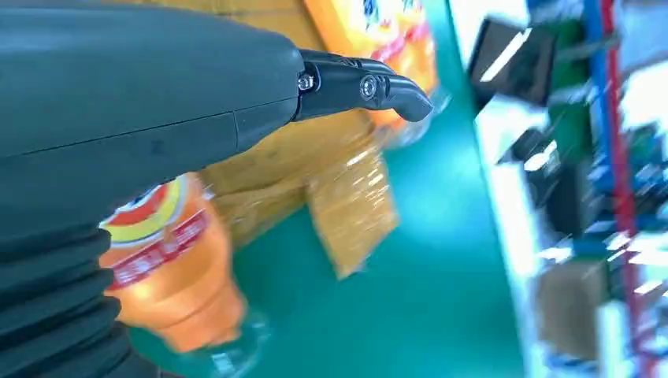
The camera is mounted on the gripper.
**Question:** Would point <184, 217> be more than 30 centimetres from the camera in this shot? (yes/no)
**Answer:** no

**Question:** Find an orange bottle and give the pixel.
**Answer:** <169, 276>

